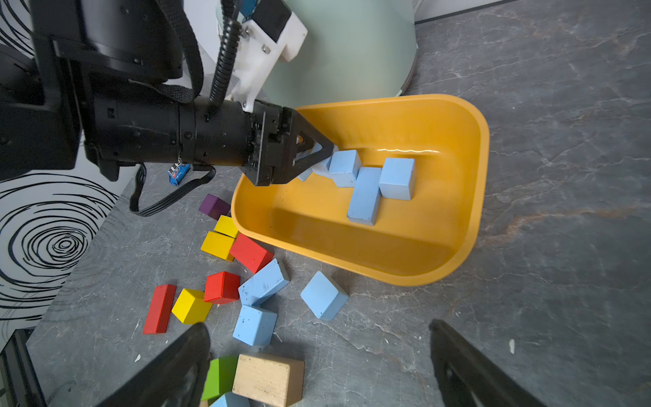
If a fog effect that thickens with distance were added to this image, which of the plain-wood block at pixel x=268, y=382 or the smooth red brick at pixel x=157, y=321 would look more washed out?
the smooth red brick

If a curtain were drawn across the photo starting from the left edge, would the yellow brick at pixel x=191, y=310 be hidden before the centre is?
yes

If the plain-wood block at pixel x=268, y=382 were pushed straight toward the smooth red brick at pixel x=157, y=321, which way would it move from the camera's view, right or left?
left

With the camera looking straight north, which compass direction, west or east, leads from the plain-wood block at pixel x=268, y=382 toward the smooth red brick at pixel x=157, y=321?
west

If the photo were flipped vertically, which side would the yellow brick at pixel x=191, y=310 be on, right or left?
left

